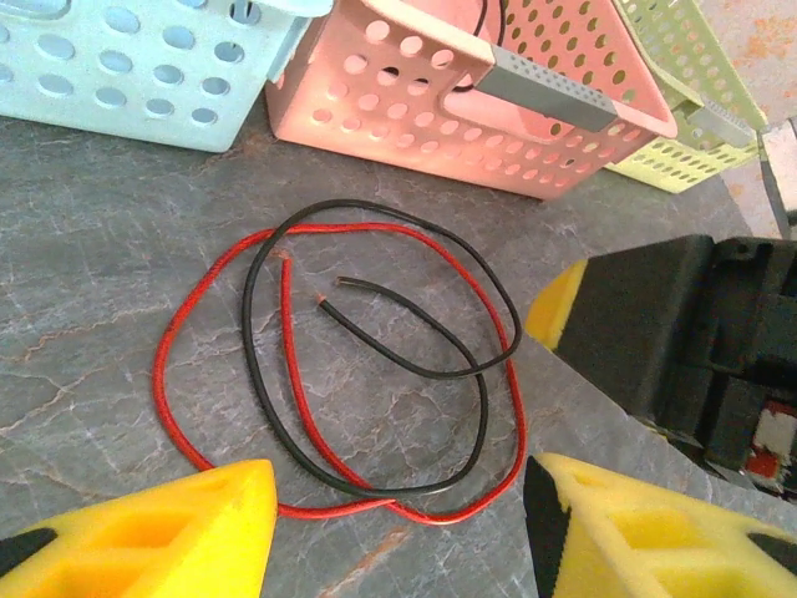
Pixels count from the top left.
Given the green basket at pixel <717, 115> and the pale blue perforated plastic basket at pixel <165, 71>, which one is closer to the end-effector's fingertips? pale blue perforated plastic basket
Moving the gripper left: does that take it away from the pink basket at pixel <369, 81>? No
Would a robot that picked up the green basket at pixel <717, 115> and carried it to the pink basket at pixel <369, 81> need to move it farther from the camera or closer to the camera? closer
